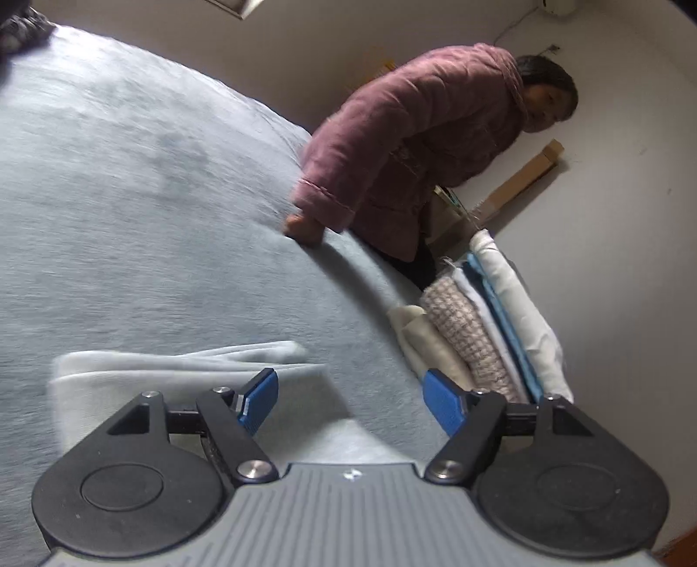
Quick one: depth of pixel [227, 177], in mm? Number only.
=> 403
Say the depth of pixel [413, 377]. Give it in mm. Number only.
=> 465
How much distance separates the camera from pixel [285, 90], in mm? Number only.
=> 1342
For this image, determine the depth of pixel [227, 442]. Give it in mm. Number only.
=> 70
